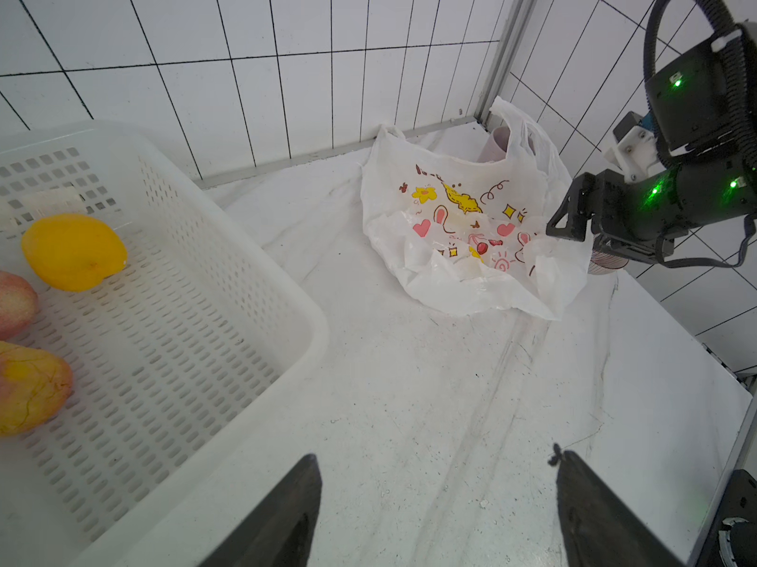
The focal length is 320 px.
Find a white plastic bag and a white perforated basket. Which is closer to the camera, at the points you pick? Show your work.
White plastic bag: at (456, 217), depth ≈ 50.7 cm
White perforated basket: at (175, 343), depth ≈ 33.1 cm
Compare the depths: 33.1 < 50.7
Closer: white perforated basket
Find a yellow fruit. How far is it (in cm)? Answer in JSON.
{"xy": [74, 251], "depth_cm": 30.0}
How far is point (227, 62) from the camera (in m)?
0.399
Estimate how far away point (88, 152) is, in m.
0.329
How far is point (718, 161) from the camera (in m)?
0.234
